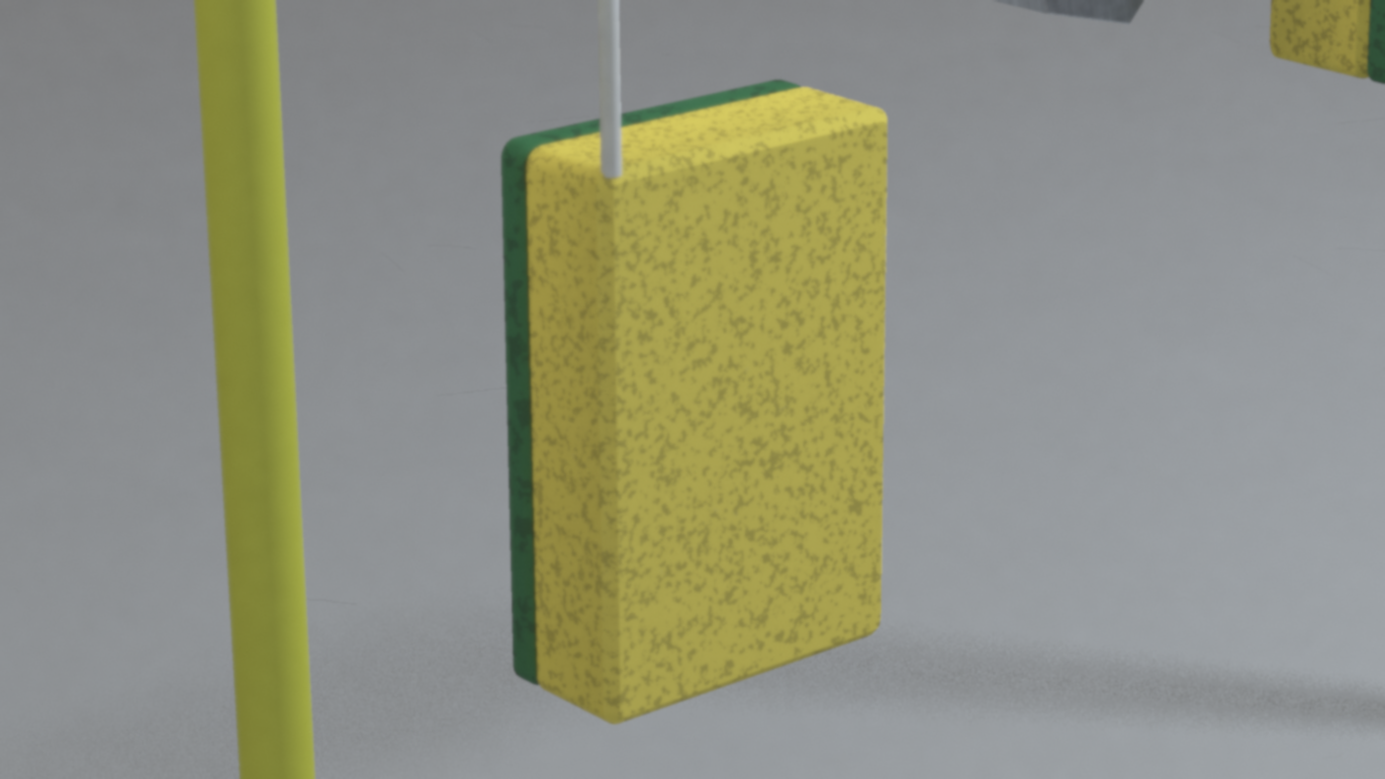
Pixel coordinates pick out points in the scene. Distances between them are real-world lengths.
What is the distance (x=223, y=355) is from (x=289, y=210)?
895mm

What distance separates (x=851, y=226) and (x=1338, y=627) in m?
0.454

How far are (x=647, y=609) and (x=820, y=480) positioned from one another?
0.041 metres

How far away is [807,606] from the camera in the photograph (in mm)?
634

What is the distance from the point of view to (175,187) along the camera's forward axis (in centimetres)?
145.9

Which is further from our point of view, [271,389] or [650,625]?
[650,625]

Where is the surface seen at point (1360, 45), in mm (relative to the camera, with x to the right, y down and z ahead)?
(123, -63, 669)

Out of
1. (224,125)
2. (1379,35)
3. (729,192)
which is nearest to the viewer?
(224,125)

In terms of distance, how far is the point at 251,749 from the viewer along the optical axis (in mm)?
560

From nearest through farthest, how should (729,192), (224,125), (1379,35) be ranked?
1. (224,125)
2. (729,192)
3. (1379,35)

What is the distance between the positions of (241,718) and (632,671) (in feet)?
0.256

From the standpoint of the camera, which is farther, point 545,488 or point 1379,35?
point 1379,35

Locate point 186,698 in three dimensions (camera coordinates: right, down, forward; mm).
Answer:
(-139, 85, 995)

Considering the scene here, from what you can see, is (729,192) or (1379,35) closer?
(729,192)

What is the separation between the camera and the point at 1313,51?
67.8 centimetres

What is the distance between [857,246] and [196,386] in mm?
647

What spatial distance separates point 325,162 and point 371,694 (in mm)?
528

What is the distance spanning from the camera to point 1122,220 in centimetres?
140.2

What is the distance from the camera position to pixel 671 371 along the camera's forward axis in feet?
1.963

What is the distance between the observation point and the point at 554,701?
0.991 metres

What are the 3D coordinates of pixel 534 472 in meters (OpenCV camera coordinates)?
(-0.027, 0.014, 0.611)

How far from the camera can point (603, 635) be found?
23.87 inches

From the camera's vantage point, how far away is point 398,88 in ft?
5.247
